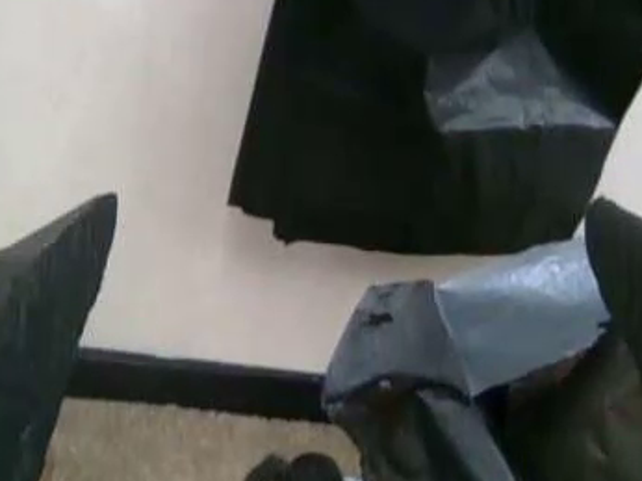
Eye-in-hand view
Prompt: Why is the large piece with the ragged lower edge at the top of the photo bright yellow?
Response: It isn't yellow; the large piece at the top is mostly black.

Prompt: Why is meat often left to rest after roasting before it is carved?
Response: Resting helps the meat hold on to its juices when it is cut.

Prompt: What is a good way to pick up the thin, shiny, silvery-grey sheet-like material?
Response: Pinch it gently by a loose fold or edge and lift slowly so it doesn't tear.

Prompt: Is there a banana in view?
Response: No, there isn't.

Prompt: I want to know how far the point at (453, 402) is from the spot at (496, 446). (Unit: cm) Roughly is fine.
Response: It's about 3 cm.

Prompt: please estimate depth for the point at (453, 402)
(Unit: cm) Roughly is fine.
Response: About 31 cm from the camera.

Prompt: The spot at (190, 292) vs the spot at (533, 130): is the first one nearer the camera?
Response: no

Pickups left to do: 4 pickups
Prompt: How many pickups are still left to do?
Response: 4 pickups

